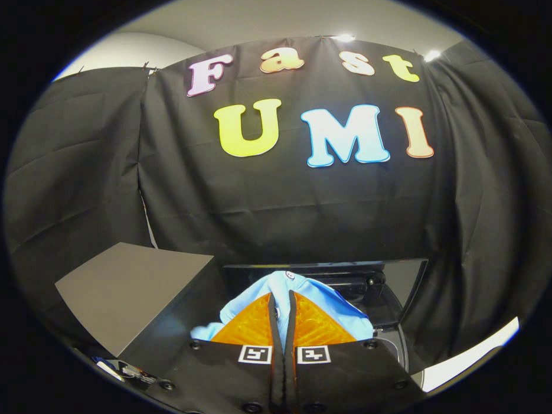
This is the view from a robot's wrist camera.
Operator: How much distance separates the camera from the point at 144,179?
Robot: 87.3 cm.
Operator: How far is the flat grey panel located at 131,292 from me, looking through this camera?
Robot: 23.5 cm.
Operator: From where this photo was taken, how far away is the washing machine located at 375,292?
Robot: 27.5 cm.
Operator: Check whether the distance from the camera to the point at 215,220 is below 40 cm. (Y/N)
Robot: N.
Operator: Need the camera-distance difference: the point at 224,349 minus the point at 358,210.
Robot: -74.1 cm.
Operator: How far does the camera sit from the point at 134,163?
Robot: 83.2 cm.
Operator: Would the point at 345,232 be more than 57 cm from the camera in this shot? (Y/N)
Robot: Y.
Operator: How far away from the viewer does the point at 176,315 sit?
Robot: 22.7 cm.
